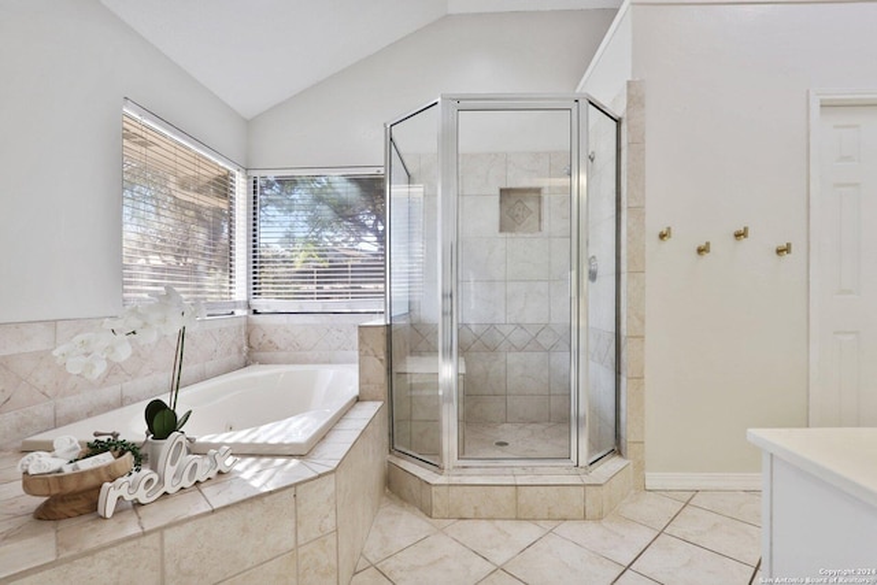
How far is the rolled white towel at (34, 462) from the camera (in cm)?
92.9
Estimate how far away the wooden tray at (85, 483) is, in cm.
94.8
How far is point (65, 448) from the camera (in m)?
1.025
